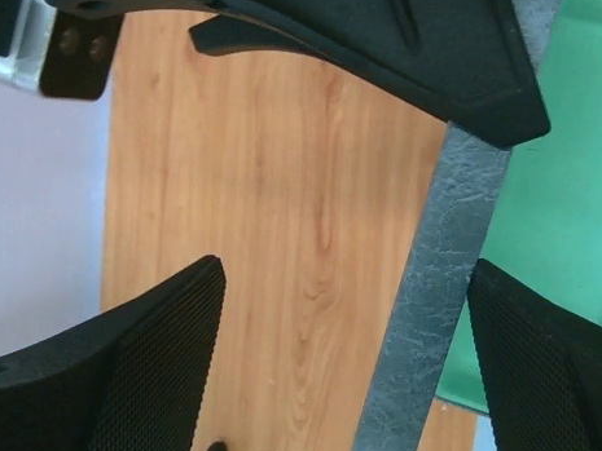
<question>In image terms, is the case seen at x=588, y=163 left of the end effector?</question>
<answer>no</answer>
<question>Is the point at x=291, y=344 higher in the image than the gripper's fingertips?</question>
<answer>no</answer>
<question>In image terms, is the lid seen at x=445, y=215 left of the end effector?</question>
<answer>no</answer>
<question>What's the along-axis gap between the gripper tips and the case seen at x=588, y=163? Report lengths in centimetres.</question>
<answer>6.5</answer>
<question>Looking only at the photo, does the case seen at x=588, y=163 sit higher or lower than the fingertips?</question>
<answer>higher</answer>
